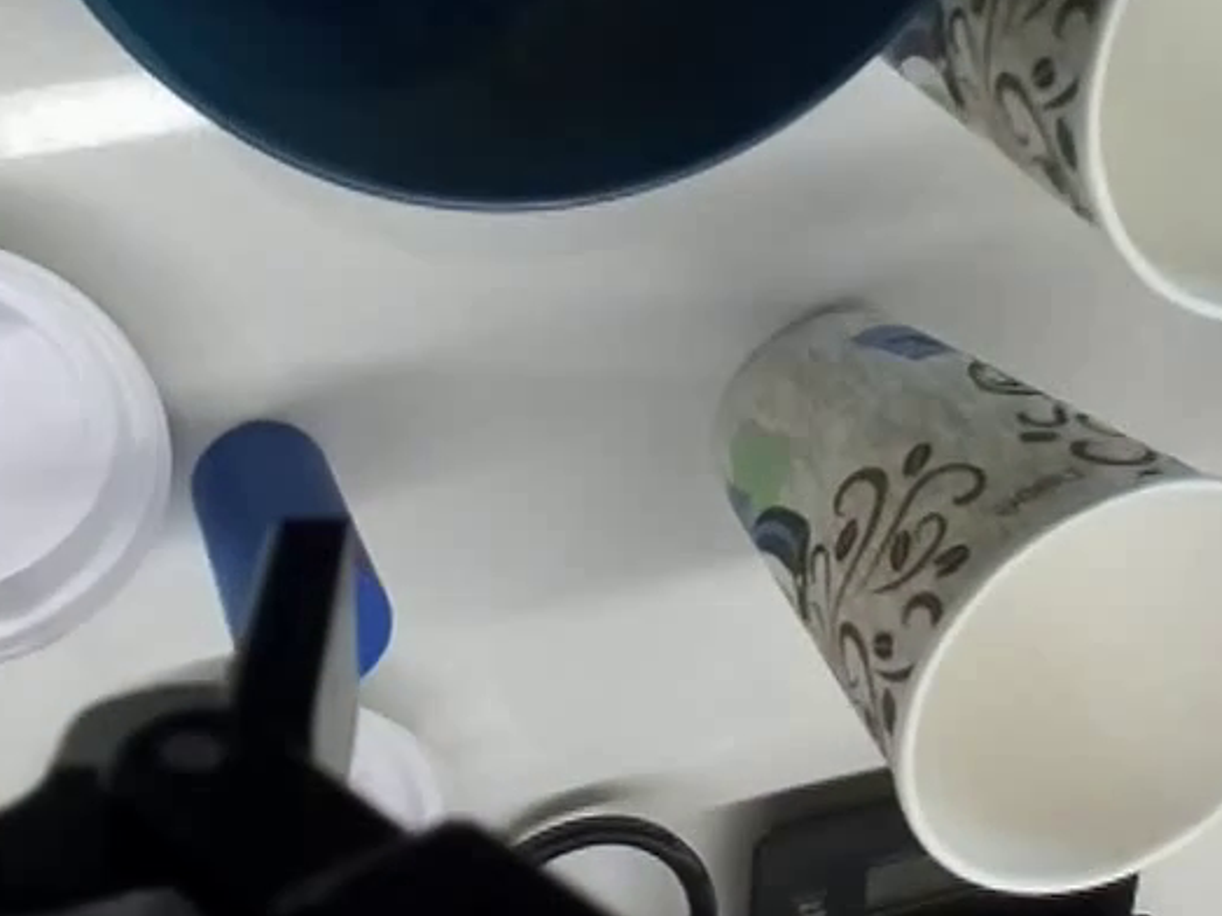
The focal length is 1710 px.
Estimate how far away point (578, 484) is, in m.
0.389
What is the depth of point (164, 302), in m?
0.344
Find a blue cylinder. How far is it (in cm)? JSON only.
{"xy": [258, 480], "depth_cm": 33.6}
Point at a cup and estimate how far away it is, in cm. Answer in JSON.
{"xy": [1024, 573], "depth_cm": 30.8}
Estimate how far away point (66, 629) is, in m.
0.348
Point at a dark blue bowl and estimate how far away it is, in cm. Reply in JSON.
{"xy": [454, 71], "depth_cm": 31.0}
